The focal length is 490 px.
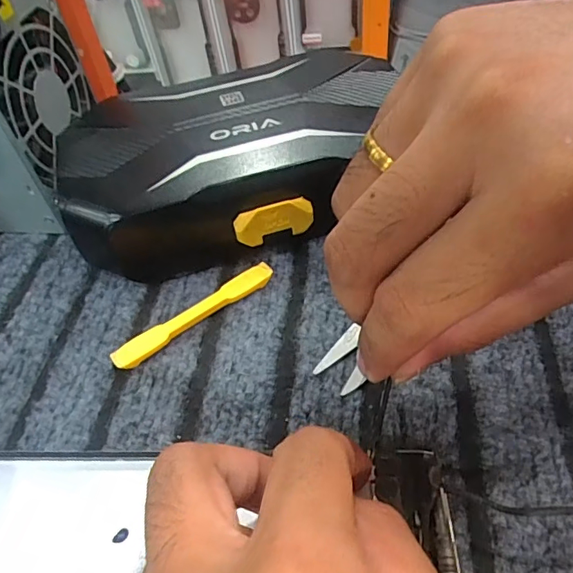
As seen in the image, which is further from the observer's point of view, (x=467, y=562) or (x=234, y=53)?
(x=234, y=53)

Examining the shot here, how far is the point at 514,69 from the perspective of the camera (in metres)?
0.108

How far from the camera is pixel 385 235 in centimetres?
12.4

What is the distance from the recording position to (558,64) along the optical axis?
10.9 centimetres

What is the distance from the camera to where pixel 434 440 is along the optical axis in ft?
0.597

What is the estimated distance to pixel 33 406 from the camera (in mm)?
205

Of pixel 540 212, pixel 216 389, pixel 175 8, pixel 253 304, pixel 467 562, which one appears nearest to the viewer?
pixel 540 212

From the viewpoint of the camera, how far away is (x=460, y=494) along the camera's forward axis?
0.552ft

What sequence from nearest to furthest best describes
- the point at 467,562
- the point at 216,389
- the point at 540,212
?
1. the point at 540,212
2. the point at 467,562
3. the point at 216,389

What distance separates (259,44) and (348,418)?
0.677 m

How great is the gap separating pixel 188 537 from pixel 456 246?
88 mm

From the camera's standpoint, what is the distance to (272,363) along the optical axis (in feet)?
0.684

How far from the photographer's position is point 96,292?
0.797 ft

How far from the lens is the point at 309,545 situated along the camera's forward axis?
9.1 centimetres

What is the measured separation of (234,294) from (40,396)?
0.304ft

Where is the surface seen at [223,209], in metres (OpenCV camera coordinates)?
(-0.031, -0.038, 0.242)

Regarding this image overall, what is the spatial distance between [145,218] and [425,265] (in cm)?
15.7

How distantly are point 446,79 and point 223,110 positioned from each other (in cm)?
15.2

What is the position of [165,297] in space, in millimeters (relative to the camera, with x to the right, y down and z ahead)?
(-58, 5, 238)

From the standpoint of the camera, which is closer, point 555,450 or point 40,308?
point 555,450

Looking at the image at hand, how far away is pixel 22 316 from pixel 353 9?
0.627 meters

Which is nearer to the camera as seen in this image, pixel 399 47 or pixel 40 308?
pixel 40 308

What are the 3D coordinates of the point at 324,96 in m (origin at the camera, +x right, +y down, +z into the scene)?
(0.020, -0.097, 0.252)
